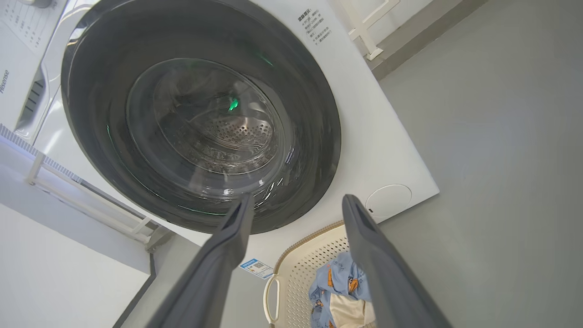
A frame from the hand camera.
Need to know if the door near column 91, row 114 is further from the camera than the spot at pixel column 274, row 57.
yes
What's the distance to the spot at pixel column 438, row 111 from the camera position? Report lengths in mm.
about 703 mm
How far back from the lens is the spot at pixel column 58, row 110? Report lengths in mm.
about 382 mm
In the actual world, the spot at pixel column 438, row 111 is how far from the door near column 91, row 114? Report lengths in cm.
about 86.7 cm
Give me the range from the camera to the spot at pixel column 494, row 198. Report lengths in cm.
about 44.8 cm
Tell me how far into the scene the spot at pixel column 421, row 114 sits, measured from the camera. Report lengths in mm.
about 743 mm
